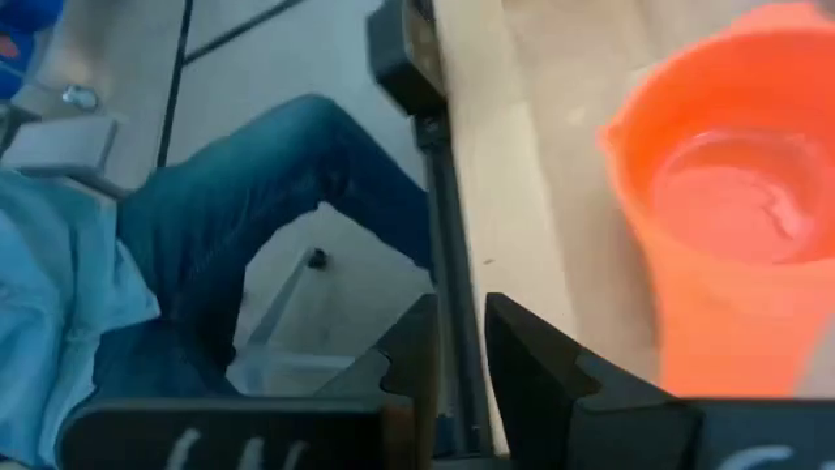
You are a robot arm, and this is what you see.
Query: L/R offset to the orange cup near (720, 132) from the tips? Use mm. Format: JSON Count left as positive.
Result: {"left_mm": -113}
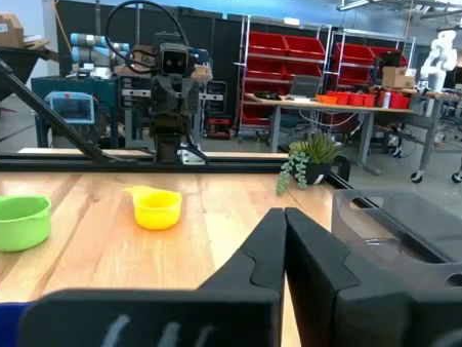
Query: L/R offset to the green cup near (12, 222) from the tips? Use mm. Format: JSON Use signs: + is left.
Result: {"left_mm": 290}
